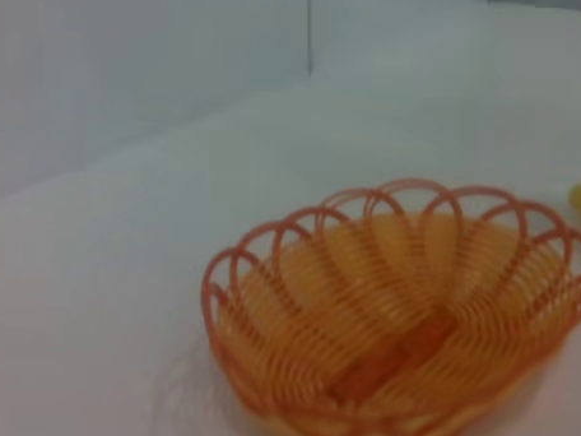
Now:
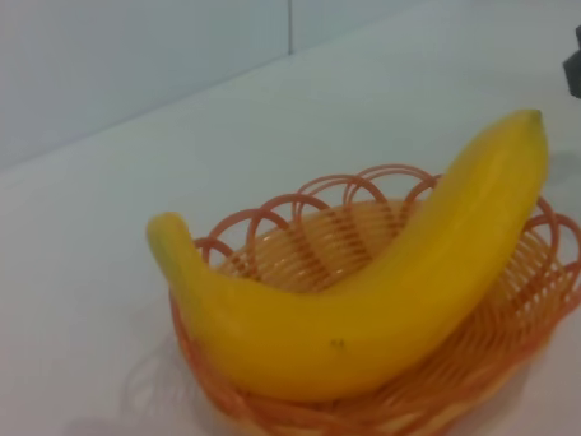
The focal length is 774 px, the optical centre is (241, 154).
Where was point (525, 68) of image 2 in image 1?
[540, 82]
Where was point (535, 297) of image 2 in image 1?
[548, 307]
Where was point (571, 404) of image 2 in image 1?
out of view
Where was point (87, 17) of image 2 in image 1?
[115, 35]
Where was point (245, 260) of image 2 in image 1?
[270, 269]
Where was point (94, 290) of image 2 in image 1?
[126, 297]
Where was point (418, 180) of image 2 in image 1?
[435, 194]
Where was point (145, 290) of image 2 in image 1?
[174, 297]
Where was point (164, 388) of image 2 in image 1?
[195, 390]
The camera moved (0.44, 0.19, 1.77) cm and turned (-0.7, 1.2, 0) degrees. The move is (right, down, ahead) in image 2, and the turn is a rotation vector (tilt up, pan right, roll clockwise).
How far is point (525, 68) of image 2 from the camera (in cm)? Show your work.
In image 1: (540, 82)
Lens distortion: small
Corrected for the turn = (540, 82) rotated by (0.7, -1.2, 0) degrees = (522, 73)
Disparity in y = 73 − 68 = 5 px, too small to triangulate
Depth by eye ≈ 63.7 cm
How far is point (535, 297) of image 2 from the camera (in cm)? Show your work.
In image 1: (548, 307)
Lens distortion: small
Corrected for the turn = (548, 307) rotated by (0.7, -1.2, 0) degrees = (529, 296)
Disparity in x = 529 − 535 = -6 px, too small to triangulate
Depth by eye ≈ 31.2 cm
